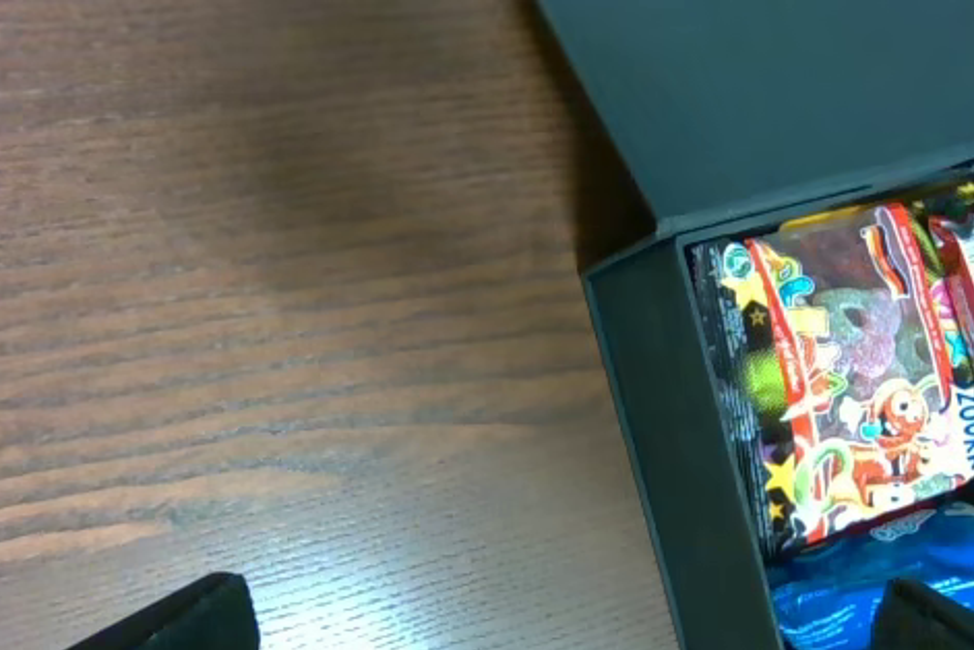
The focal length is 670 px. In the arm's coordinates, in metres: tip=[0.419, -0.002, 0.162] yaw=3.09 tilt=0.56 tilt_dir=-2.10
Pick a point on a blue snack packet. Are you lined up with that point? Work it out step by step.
Blue snack packet: at (954, 545)
Spot straight below the gripper: (432, 474)
Error right in the image ≈ 0.183 m
Error up in the image ≈ -0.024 m
Image right, in the arm's axes = (cos(yaw), sin(yaw)) = (cos(3.09), sin(3.09)) = (-0.999, 0.052)
Image up, in the arm's axes = (-sin(yaw), cos(yaw)) = (-0.052, -0.999)
Move = error right × image right + error up × image up = 0.183 × (-0.999, 0.052) + (-0.024) × (-0.052, -0.999) = (-0.182, 0.033) m
Target = tip + move = (0.419, -0.002) + (-0.182, 0.033) = (0.237, 0.031) m
Distance to move = √((-0.182)² + 0.033²) = 0.185 m
Lined up (within 0.02 m)? 0.185 ≥ 0.02, so no
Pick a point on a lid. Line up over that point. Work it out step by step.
Lid: at (774, 100)
Spot straight below the gripper: (432, 474)
Error right in the image ≈ 0.106 m
Error up in the image ≈ 0.132 m
Image right, in the arm's axes = (cos(yaw), sin(yaw)) = (cos(3.09), sin(3.09)) = (-0.999, 0.052)
Image up, in the arm's axes = (-sin(yaw), cos(yaw)) = (-0.052, -0.999)
Move = error right × image right + error up × image up = 0.106 × (-0.999, 0.052) + 0.132 × (-0.052, -0.999) = (-0.113, -0.126) m
Target = tip + move = (0.419, -0.002) + (-0.113, -0.126) = (0.306, -0.128) m
Distance to move = √((-0.113)² + (-0.126)²) = 0.169 m
Lined up already (within 0.02 m)? 0.169 ≥ 0.02, so no
